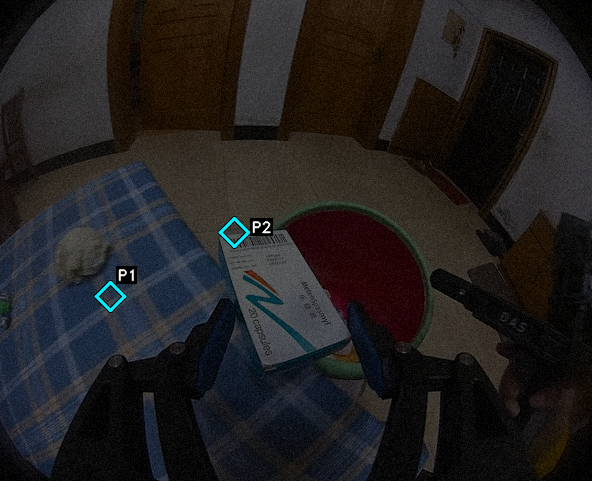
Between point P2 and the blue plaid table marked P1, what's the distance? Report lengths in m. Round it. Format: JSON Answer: {"value_m": 0.8}
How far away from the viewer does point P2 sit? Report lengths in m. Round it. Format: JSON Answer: {"value_m": 1.0}
